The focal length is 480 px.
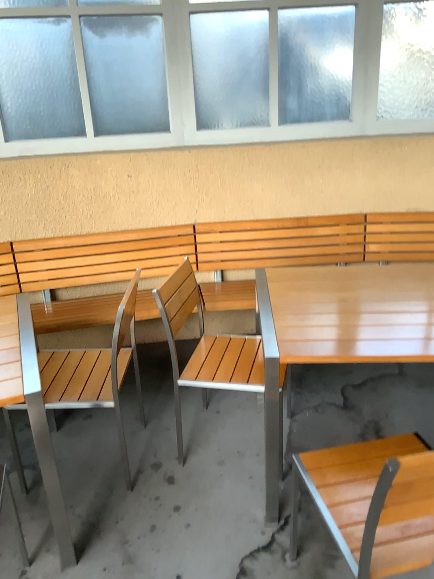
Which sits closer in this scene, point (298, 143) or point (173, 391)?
point (173, 391)

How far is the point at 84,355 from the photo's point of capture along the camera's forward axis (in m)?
2.26

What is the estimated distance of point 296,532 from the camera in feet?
5.94

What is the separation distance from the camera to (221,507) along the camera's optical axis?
1951 mm

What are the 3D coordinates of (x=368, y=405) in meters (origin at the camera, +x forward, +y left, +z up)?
(2.54, -0.80, -0.61)

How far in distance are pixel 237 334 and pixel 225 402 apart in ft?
1.86

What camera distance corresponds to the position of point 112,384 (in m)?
2.01

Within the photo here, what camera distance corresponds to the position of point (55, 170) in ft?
9.19

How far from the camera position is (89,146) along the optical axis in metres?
2.88

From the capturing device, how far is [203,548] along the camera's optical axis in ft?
5.86

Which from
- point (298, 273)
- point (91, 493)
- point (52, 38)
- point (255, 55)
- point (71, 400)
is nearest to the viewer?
point (71, 400)

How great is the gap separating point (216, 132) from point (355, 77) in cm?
90

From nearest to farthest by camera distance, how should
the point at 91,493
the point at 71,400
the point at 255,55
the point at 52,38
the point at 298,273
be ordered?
the point at 71,400, the point at 91,493, the point at 298,273, the point at 52,38, the point at 255,55

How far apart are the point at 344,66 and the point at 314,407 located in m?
2.05

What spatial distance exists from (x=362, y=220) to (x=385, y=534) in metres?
2.16

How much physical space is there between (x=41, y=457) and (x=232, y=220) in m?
1.93

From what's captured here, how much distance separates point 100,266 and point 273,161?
49.1 inches

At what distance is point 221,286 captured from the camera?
9.22ft

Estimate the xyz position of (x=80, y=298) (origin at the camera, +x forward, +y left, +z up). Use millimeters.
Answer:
(2704, 768, -49)

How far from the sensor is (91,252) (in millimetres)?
2921

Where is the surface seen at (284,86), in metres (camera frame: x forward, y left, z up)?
(2.98, -0.42, 1.26)

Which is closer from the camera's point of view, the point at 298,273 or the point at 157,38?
the point at 298,273

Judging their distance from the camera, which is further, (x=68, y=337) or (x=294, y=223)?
(x=294, y=223)
